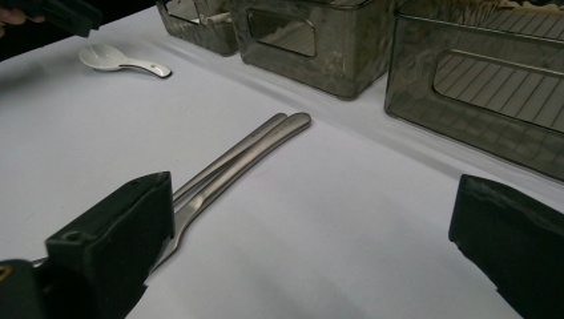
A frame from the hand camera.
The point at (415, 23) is 6.9 cm above the table.
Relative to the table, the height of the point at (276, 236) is 0.0 cm.
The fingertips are 6.3 cm off the table.
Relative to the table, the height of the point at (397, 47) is 5.3 cm.
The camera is 14.8 cm above the table.
